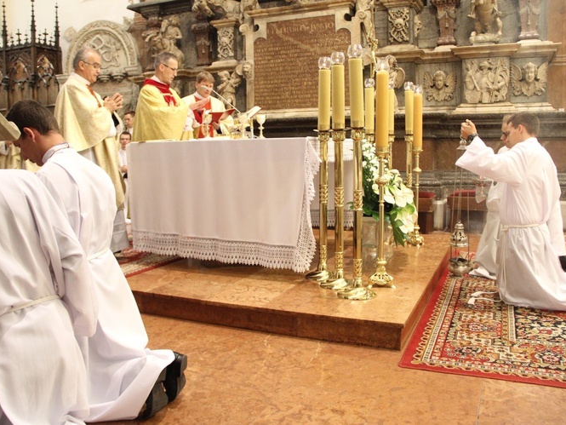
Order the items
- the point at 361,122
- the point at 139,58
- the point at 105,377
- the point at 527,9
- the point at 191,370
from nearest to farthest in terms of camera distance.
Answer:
the point at 105,377, the point at 191,370, the point at 361,122, the point at 527,9, the point at 139,58

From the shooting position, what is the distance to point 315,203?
16.6 ft

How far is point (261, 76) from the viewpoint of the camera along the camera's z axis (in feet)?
26.6

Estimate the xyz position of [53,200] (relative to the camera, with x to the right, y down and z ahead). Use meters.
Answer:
(-0.76, -0.04, 1.87)

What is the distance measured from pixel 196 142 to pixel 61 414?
279 centimetres

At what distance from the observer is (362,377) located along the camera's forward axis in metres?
2.76

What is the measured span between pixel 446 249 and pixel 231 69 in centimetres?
462

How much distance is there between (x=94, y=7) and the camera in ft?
35.0

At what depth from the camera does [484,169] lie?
3819mm

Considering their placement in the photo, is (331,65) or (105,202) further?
(331,65)

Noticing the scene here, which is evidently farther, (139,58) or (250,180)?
(139,58)

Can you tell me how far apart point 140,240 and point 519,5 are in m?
5.47

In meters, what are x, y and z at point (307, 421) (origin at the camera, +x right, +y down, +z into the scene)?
(0.10, 0.85, 2.32)

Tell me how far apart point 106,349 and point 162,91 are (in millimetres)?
3305

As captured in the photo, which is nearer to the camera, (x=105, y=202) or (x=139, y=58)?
(x=105, y=202)

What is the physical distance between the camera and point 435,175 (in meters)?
7.21

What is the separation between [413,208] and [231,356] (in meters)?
1.92

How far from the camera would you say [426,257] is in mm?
4811

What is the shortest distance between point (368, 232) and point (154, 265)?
1848mm

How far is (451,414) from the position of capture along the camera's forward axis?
2.37m

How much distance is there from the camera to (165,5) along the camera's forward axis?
355 inches

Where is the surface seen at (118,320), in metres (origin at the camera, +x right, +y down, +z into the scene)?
(-0.73, 0.48, 2.53)

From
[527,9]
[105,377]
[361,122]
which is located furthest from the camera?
[527,9]
